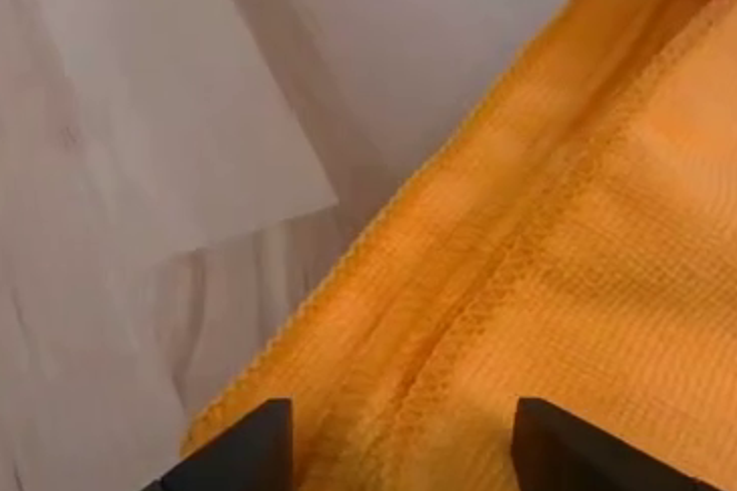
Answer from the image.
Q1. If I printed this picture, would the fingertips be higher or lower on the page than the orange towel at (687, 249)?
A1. lower

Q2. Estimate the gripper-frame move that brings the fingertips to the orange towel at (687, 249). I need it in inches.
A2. 2.0 inches right / 0.9 inches up / 0.8 inches forward

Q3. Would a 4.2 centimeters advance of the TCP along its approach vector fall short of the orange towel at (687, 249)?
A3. no

